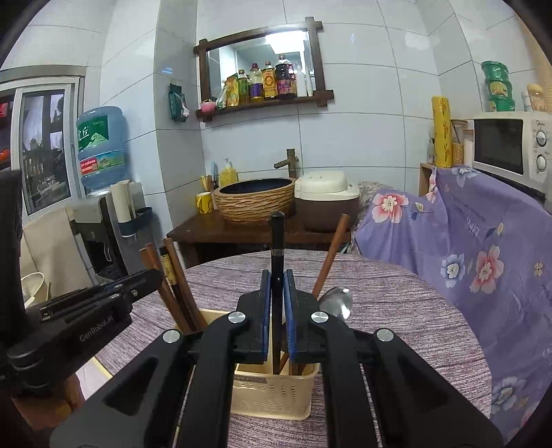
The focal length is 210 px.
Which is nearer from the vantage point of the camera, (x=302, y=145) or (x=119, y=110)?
(x=119, y=110)

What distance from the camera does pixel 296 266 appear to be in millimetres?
546

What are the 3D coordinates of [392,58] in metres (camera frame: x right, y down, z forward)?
(0.654, -0.929, 0.787)

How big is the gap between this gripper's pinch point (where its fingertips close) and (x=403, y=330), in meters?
0.317

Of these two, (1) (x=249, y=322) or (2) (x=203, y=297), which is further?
(2) (x=203, y=297)

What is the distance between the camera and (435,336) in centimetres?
25.0

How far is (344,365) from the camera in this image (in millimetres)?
54

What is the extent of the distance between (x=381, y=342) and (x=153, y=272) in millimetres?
166

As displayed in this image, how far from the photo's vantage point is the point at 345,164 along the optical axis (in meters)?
1.085

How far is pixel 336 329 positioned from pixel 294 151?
3.425 ft

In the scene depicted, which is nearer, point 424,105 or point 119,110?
point 119,110

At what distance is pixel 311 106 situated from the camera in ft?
3.289

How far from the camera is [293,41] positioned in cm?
87.2

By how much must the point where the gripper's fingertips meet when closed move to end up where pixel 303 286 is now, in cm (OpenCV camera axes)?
(6.1, 10.9, 33.5)

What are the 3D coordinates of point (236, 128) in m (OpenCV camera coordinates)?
(-0.231, -0.538, 1.118)

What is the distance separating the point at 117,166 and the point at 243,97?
72.7cm

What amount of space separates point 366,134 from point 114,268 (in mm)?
1460

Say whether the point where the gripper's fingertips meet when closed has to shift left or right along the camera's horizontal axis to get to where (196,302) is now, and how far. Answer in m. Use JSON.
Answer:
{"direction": "left", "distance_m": 0.184}

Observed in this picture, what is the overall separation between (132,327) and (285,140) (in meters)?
1.077

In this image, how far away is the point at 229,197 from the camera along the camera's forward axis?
0.802 metres

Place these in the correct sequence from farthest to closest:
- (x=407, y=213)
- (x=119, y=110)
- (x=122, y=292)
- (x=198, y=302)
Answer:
(x=119, y=110)
(x=407, y=213)
(x=198, y=302)
(x=122, y=292)

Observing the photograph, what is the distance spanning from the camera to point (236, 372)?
134 millimetres

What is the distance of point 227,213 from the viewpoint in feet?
2.808

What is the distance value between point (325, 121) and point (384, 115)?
33.3 centimetres

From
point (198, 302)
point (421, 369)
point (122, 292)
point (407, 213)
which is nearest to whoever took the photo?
point (421, 369)

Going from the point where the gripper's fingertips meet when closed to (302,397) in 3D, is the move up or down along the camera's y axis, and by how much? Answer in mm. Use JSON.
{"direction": "down", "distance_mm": 128}

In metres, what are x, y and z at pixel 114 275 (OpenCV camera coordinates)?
(-0.809, 0.265, 0.806)
